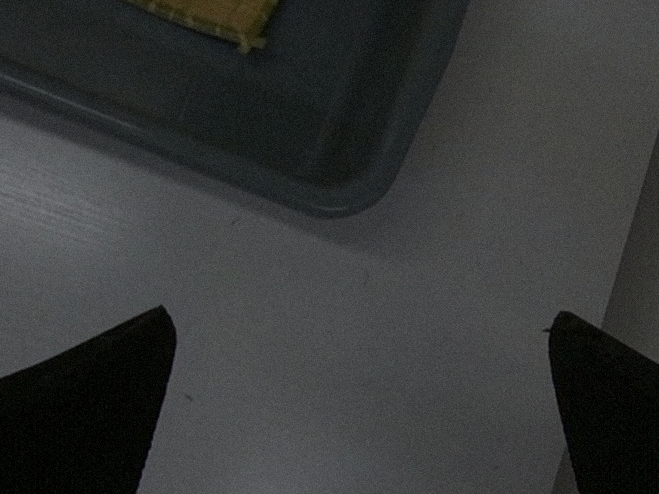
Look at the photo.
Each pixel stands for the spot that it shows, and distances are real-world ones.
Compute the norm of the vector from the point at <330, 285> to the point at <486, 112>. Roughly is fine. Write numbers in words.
Two hundred thirteen millimetres
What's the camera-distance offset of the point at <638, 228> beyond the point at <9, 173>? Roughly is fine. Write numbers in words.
Ninety-three millimetres
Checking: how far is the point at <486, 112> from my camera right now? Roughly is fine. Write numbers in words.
Five hundred eighty millimetres
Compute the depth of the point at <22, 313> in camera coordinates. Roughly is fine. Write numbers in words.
Five hundred nine millimetres
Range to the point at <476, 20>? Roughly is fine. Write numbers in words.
Five hundred eighty-two millimetres
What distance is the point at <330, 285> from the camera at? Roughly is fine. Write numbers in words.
Five hundred fifty-one millimetres
